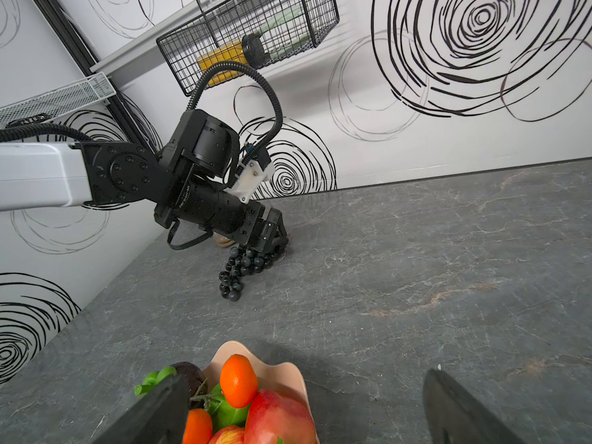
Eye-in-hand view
To line up with the gripper, should the fruit bowl at <280, 377> travel right or left across the picture?
[1] left
[2] right
[2]
Say the gripper slides left. Does it end up farther from the apple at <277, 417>?
[1] No
[2] Yes
[1]
